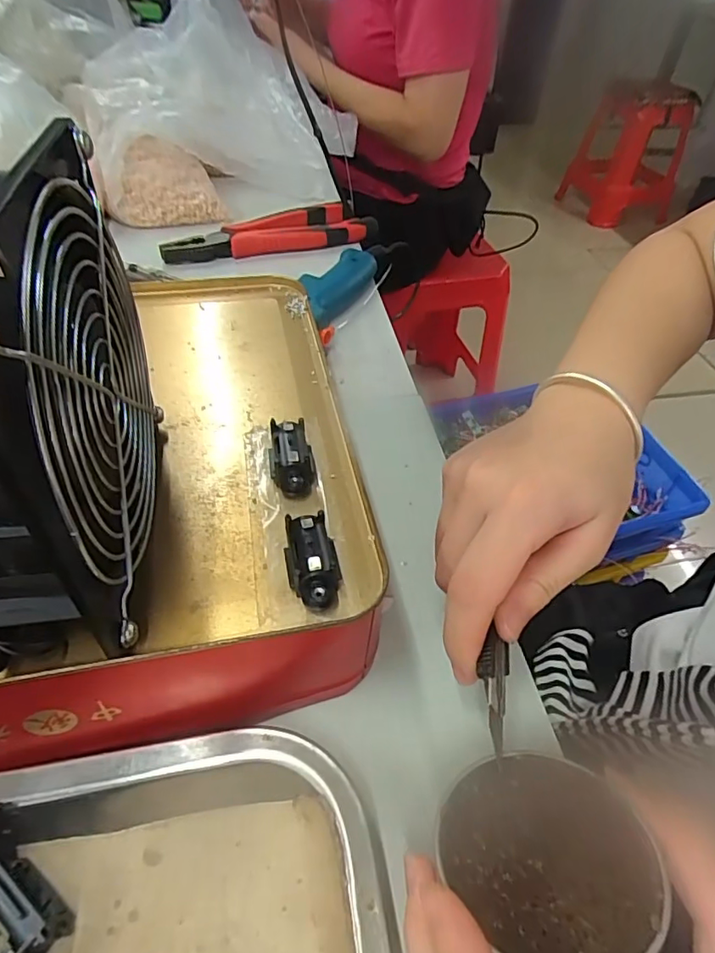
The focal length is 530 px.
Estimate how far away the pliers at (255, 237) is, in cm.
49.0
